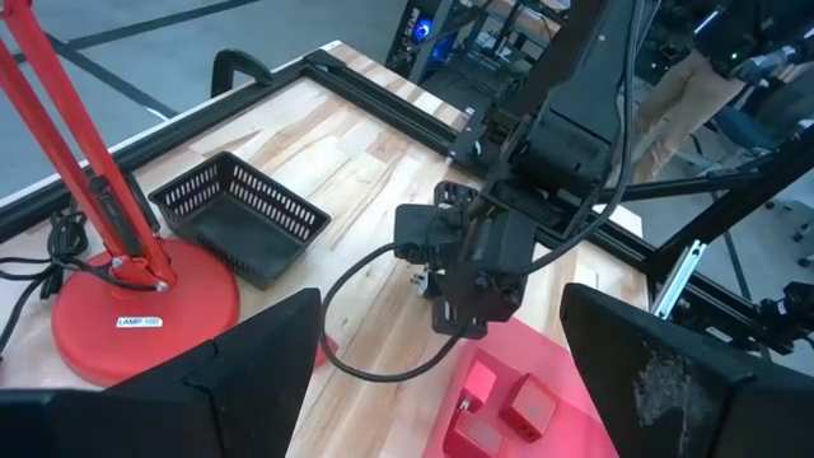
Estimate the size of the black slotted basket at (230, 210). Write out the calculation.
Real size ≈ 15.4 cm
Opposite edges: (179, 177), (298, 255)
Size in the image = √((298 - 179)² + (255 - 177)²) = 142 px
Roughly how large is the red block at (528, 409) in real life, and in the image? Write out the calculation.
Real size ≈ 5.6 cm
Opposite edges: (513, 428), (546, 389)
Size in the image = √((546 - 513)² + (428 - 389)²) = 51 px
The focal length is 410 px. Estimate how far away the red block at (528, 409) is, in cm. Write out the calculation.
Depth = focal length · real size / size in the image = 410 · 5.6 / 51 = 45.0 cm
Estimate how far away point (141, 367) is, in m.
0.333
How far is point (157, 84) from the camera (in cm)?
189.9
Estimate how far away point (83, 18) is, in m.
2.024
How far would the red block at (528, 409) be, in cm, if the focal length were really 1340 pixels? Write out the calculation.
Depth = focal length · real size / size in the image = 1340 · 5.6 / 51 = 147.1 cm
